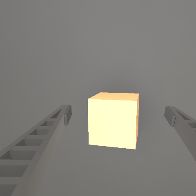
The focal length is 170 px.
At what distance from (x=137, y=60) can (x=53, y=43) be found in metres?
0.106

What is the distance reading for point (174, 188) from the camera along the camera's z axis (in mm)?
200

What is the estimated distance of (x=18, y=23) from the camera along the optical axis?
0.726 ft

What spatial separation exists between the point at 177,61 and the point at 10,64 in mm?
213

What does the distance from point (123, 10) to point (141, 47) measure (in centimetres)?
4.4

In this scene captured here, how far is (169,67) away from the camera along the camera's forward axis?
0.178 m

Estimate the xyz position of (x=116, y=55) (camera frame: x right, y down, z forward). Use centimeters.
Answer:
(2.1, -4.9, 19.3)

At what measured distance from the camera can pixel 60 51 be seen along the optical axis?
21.1 cm

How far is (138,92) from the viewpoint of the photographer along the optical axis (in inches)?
7.58

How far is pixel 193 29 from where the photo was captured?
166 millimetres

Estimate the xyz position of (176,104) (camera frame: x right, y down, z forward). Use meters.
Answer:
(0.089, 0.008, 0.183)

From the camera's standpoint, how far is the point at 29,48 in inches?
8.78

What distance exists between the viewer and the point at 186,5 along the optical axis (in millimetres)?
164

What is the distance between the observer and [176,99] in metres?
0.182

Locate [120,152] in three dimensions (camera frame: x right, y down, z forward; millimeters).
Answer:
(29, 70, 212)
